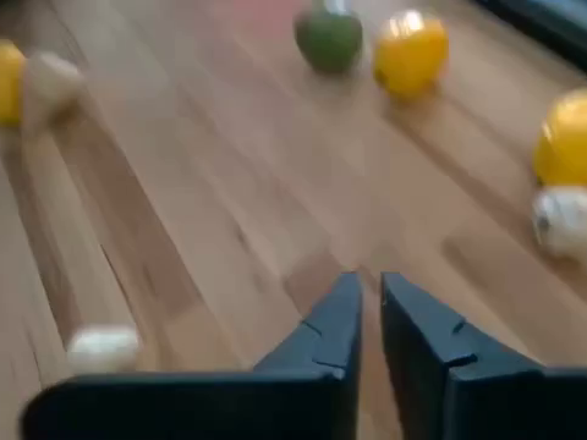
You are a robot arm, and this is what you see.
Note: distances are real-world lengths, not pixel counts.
direct distance pixel (105, 364)–pixel (433, 330): 21 cm
direct distance pixel (71, 59)–pixel (0, 181): 14 cm
direct distance pixel (283, 22)–pixel (159, 27): 13 cm
